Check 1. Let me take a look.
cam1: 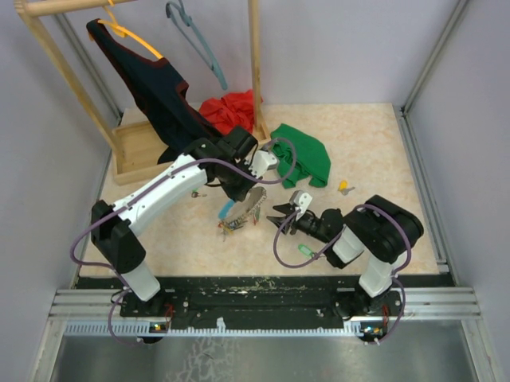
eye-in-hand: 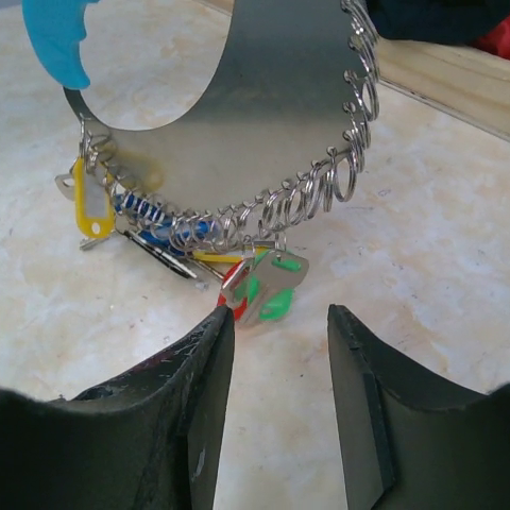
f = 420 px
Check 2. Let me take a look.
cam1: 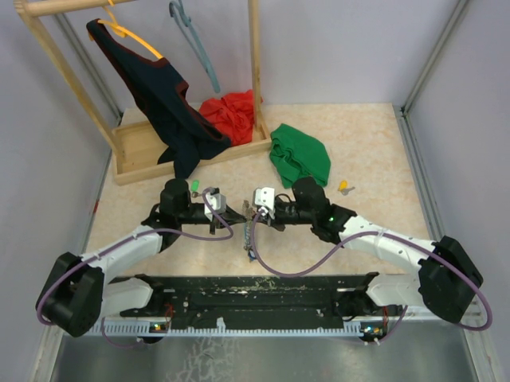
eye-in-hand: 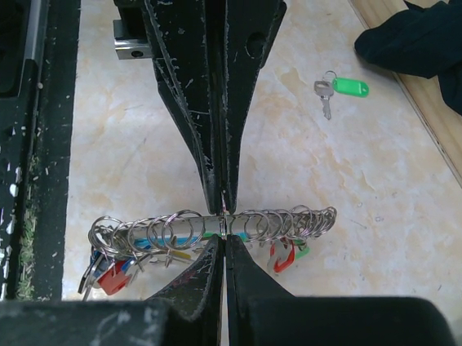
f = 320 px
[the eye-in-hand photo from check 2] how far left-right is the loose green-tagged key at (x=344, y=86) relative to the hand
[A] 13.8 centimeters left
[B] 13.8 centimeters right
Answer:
[B] 13.8 centimeters right
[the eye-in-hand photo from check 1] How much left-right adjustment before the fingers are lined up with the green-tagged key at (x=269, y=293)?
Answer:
0.9 centimeters left.
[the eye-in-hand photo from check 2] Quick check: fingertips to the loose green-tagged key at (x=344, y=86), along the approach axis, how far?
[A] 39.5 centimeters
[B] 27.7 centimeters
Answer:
[B] 27.7 centimeters
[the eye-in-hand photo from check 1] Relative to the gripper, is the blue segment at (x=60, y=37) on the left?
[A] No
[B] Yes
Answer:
[B] Yes
